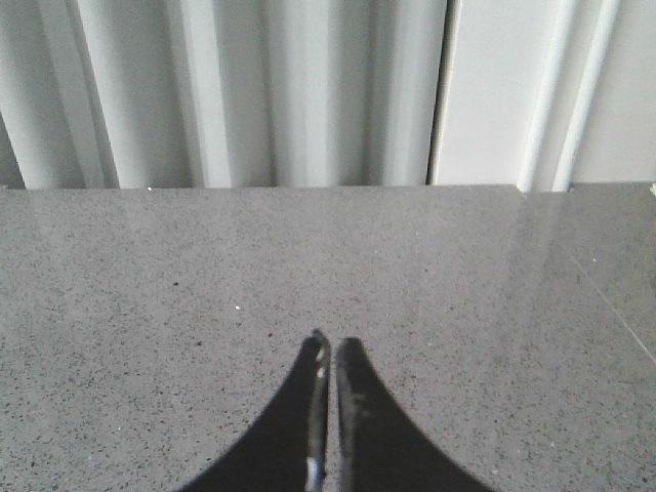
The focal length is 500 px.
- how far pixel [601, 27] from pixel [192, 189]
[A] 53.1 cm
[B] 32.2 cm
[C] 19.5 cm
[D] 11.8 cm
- [A] 53.1 cm
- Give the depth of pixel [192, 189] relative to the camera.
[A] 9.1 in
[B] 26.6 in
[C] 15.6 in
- [B] 26.6 in
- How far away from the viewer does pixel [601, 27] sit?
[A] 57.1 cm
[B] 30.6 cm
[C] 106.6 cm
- [A] 57.1 cm
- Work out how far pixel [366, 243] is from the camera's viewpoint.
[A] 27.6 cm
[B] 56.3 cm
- [B] 56.3 cm
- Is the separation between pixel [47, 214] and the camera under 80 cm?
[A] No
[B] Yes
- [B] Yes
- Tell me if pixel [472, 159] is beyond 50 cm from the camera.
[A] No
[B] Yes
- [B] Yes
